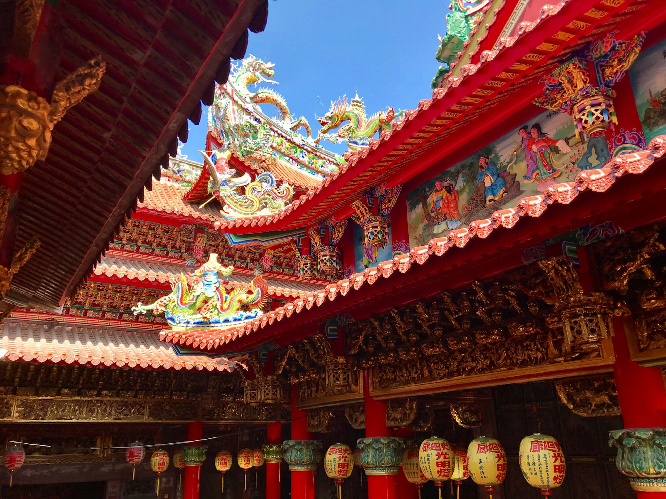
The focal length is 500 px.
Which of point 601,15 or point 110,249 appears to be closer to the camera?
point 601,15

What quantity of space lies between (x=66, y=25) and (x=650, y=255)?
3430mm

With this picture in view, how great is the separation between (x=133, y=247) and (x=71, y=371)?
3537mm

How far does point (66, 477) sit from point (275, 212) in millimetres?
6150

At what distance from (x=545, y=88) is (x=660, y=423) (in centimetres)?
275

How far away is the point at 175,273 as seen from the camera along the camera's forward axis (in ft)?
35.4

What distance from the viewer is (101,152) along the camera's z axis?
9.60 ft

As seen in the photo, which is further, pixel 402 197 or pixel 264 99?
pixel 264 99

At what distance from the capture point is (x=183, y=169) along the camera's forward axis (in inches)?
555

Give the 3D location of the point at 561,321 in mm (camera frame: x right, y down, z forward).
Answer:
(1693, 537, 3742)

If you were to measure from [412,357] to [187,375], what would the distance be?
5.35 m

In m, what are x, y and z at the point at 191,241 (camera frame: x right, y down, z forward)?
(-3.26, -0.19, 11.62)

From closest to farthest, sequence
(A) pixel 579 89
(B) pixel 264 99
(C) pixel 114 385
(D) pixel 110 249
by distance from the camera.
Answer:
(A) pixel 579 89
(C) pixel 114 385
(D) pixel 110 249
(B) pixel 264 99

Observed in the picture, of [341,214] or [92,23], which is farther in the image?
[341,214]

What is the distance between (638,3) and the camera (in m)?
3.45

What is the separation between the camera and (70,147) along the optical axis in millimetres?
2939

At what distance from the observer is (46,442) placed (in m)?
8.88

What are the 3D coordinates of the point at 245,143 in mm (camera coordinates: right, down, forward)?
(-2169, -2624, 12477)

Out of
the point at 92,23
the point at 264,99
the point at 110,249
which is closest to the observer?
the point at 92,23

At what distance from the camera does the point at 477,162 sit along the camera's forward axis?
212 inches

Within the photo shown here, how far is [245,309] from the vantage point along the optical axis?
8.60 m

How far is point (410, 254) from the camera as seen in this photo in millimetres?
3998

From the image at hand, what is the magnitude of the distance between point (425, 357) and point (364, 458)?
1410 mm
